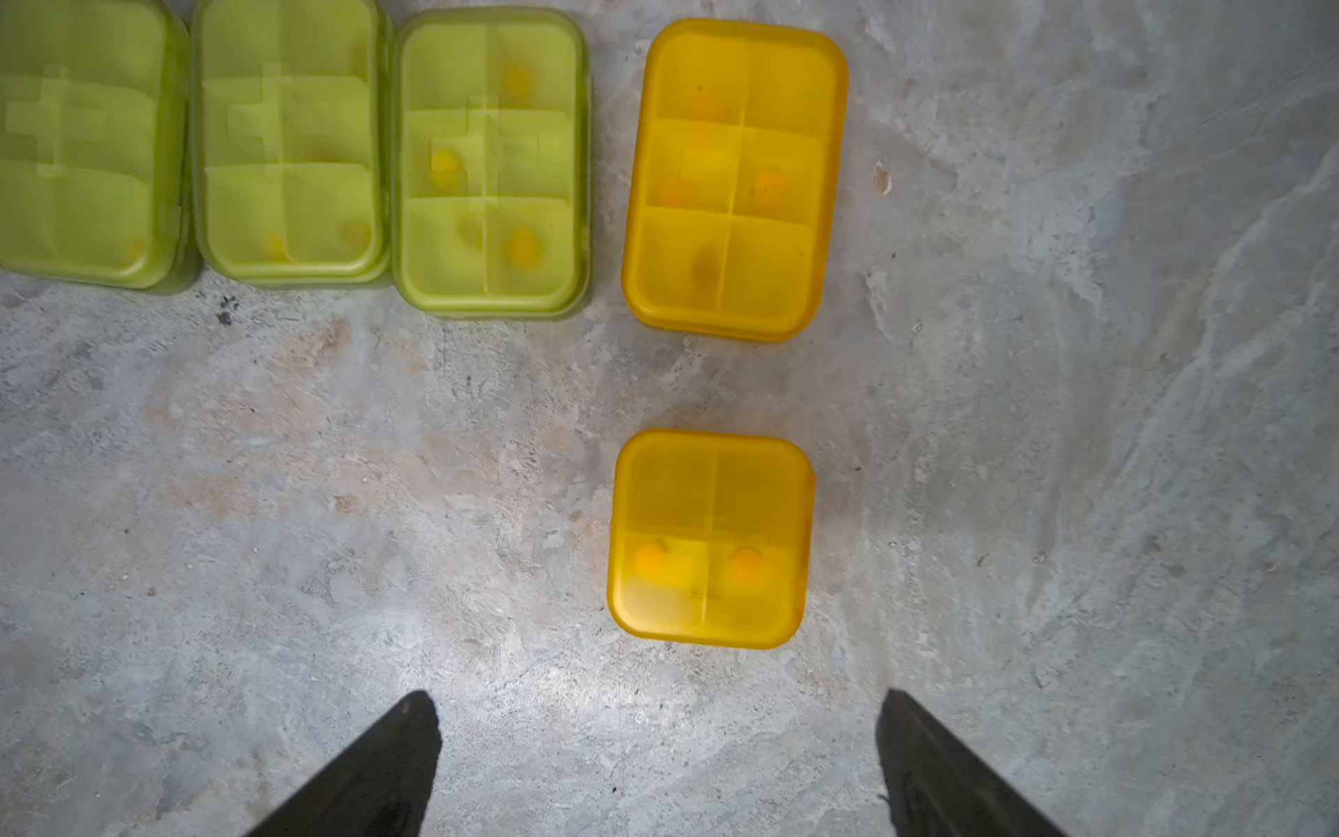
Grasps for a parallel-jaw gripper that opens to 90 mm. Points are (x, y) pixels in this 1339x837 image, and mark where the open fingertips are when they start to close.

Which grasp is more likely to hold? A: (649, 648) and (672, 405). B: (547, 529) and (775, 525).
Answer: A

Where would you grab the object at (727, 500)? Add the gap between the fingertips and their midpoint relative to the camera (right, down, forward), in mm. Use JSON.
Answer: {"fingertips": [[590, 521], [822, 541]], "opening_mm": 90, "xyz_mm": [22, 32, 183]}

